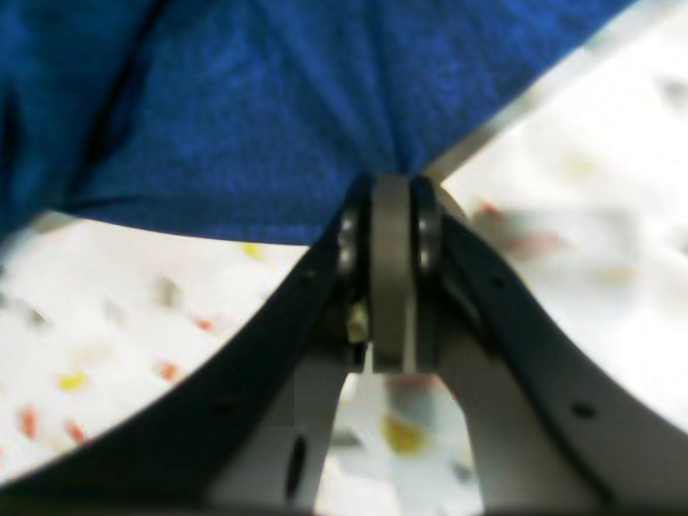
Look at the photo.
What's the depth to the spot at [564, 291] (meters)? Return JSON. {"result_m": 0.108}
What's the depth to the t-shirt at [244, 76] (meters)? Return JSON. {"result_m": 0.123}
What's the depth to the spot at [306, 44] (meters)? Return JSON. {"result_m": 0.107}
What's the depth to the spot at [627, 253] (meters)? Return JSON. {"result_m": 0.101}
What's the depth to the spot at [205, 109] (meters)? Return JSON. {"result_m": 0.128}
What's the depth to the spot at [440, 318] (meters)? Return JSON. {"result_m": 0.091}
